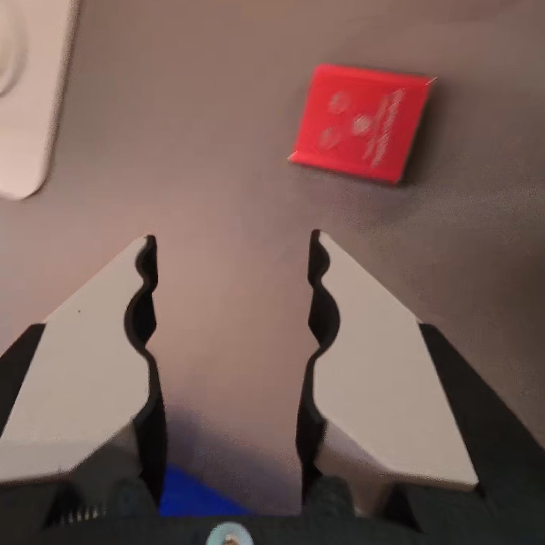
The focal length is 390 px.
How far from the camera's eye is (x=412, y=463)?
6.5 centimetres

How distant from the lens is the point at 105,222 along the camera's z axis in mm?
302

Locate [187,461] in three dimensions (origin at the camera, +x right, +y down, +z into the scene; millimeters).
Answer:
(-71, 150, 303)

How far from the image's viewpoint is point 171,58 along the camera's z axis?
275 mm

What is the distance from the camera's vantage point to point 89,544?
47 millimetres

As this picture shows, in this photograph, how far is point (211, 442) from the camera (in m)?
0.296

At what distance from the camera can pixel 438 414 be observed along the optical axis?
0.242ft

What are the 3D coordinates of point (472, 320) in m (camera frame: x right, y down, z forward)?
(0.115, 0.029, 0.246)

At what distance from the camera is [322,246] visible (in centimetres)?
12.4

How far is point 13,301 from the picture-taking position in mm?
334

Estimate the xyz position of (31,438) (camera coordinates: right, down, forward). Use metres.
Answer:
(-0.041, 0.028, 0.062)

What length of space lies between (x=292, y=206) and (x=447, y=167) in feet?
0.305

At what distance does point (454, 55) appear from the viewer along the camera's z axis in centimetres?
23.5
